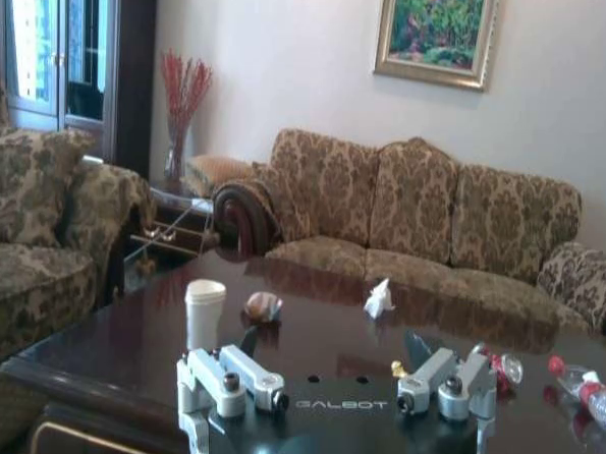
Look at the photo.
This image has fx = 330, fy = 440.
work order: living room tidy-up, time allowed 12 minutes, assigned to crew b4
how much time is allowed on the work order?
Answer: the work order allows 12 minutes.
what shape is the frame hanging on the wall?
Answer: the frame is rectangular.
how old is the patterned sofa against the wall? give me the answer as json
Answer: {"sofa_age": null, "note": "can't tell from the photo"}
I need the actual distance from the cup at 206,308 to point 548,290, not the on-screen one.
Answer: about 2.0 m
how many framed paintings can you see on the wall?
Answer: there's one framed painting on the wall.
